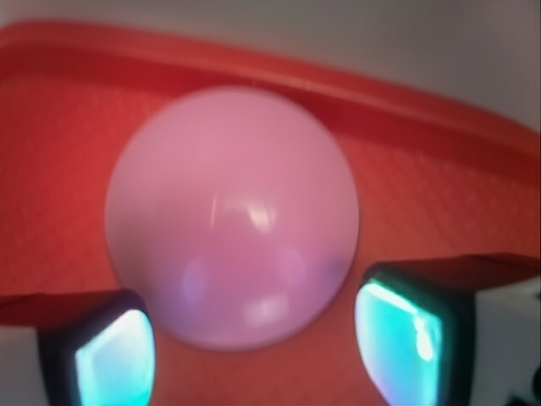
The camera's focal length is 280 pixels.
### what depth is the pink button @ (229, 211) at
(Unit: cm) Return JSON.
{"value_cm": 7.3}

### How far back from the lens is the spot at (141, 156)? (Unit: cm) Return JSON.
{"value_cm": 7.5}

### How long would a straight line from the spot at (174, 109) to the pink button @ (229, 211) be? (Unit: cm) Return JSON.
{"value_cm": 3.3}

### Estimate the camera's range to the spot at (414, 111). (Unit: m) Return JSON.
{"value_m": 0.100}

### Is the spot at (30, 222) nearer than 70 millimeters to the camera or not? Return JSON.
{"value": false}

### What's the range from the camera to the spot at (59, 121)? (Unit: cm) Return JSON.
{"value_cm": 10.8}

